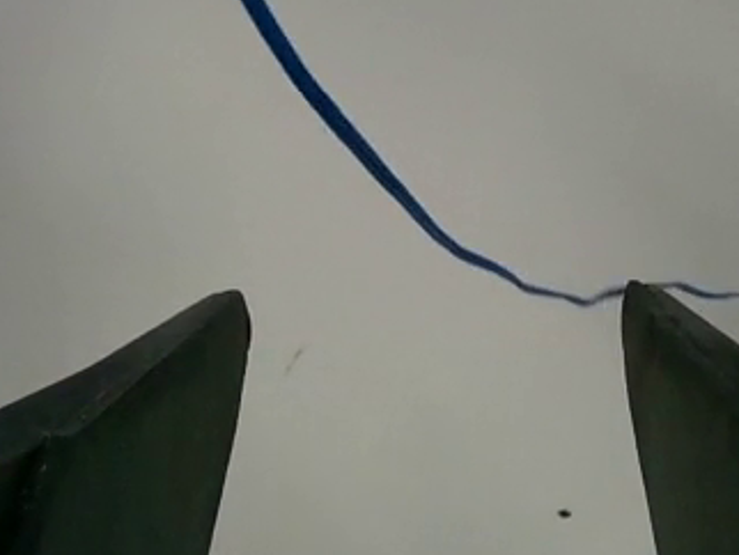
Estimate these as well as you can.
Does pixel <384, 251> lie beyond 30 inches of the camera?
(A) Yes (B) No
B
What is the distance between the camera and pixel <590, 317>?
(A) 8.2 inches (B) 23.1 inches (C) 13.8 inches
C
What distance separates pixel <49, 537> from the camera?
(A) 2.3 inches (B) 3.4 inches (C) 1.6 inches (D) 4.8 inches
B
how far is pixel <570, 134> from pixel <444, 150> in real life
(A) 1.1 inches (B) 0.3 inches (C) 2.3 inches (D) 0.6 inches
C
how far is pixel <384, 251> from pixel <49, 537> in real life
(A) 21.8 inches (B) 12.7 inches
B
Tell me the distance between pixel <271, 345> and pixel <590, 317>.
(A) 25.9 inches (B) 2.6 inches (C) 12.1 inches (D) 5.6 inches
D
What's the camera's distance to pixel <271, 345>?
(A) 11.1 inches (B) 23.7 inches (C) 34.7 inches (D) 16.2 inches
D
